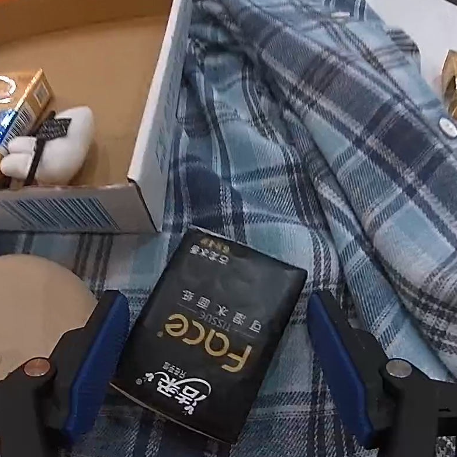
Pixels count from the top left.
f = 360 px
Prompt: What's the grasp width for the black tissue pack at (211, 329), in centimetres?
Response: about 4.3 cm

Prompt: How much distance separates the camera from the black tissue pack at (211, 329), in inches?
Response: about 4.1 in

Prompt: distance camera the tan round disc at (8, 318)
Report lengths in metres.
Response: about 0.113 m

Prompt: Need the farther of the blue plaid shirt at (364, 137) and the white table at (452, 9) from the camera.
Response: the white table

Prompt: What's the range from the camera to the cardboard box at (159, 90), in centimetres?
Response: about 13.9 cm

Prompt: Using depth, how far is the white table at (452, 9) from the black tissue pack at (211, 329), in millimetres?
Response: about 372 mm

